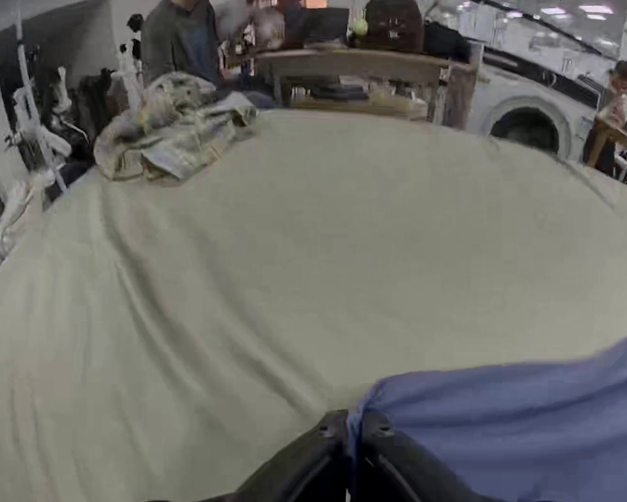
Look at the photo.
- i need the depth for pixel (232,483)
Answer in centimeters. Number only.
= 12.1
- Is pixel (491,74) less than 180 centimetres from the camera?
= Yep.
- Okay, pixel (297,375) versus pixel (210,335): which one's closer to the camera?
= pixel (297,375)
